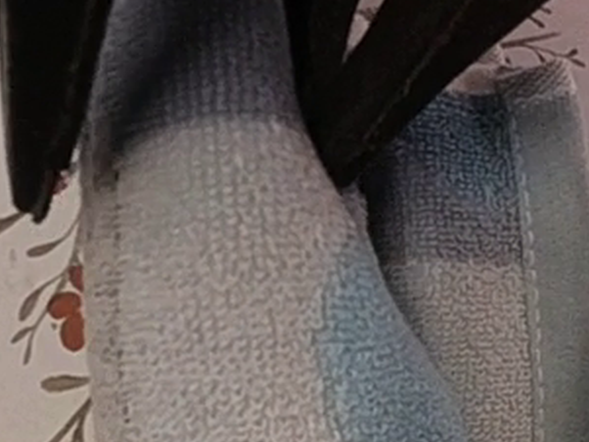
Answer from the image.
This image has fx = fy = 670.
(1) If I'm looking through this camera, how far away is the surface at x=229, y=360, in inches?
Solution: Around 3.1 inches.
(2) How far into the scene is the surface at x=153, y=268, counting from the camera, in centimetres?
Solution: The surface at x=153, y=268 sits about 7.9 centimetres away.
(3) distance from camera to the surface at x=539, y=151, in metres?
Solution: Estimated at 0.123 metres.
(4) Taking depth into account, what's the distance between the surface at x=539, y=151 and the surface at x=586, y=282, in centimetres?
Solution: I'd say 2.7 centimetres.
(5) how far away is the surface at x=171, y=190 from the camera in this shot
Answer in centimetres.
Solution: Somewhere near 8.1 centimetres.
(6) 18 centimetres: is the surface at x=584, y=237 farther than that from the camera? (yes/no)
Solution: no
